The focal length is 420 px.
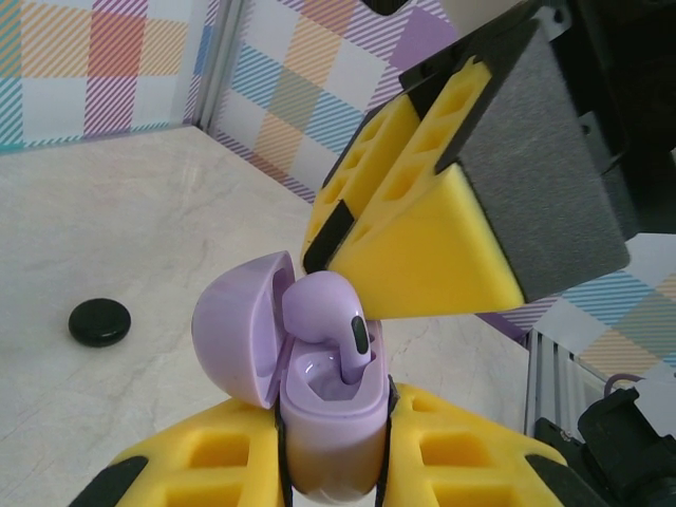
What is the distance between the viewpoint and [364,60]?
2.231ft

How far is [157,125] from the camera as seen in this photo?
75.1 centimetres

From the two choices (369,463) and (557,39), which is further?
(557,39)

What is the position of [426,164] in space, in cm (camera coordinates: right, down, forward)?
(1.9, -1.9, 8.6)

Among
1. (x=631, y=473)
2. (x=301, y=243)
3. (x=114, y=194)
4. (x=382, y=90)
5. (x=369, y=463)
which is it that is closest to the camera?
(x=369, y=463)

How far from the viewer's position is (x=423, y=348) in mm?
549

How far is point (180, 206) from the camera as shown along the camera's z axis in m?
0.570

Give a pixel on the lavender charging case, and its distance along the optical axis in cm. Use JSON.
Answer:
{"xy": [333, 424], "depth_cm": 6.7}

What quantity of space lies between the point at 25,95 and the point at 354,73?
47.1 cm

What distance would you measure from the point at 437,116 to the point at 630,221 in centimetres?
5.9

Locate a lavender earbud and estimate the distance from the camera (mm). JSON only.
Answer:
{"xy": [322, 306], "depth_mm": 81}

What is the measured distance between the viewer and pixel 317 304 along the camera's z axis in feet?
0.268

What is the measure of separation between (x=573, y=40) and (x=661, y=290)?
2.245 ft

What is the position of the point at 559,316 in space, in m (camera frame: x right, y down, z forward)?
(0.381, 0.103, 0.690)

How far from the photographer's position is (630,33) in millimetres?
94

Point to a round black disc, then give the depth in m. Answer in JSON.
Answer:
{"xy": [100, 322], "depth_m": 0.361}

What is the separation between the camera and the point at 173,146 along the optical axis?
68.7 centimetres

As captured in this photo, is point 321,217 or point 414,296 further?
point 321,217

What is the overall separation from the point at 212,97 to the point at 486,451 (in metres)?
0.848

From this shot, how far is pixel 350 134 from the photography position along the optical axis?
2.416ft
